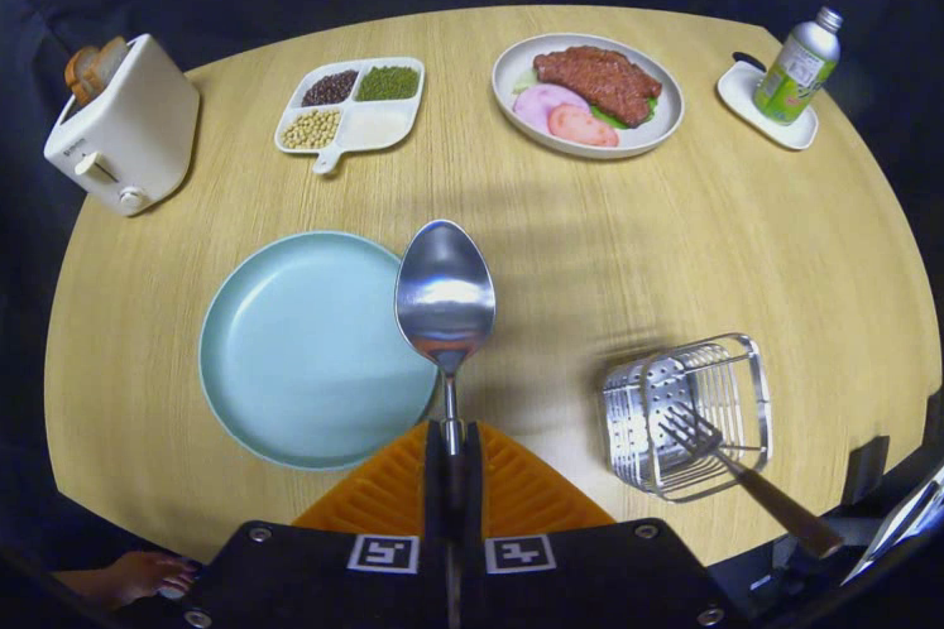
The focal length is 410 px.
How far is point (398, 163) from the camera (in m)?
0.39
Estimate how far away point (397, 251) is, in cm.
34.6
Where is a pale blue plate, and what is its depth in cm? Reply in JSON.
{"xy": [312, 371], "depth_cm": 29.9}
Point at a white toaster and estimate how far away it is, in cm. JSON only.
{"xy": [121, 138], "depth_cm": 29.6}
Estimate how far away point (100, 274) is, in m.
0.37
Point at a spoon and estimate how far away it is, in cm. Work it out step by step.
Pixel: (441, 289)
Opposite edges: (414, 348), (493, 322)
Size in pixels = sqrt((493 - 414)^2 + (348 - 322)^2) = 83 px
Actual size ≈ 3.2 cm
Distance = focal length * actual size / size in pixels = 410 * 3.2 / 83 = 15.8 cm
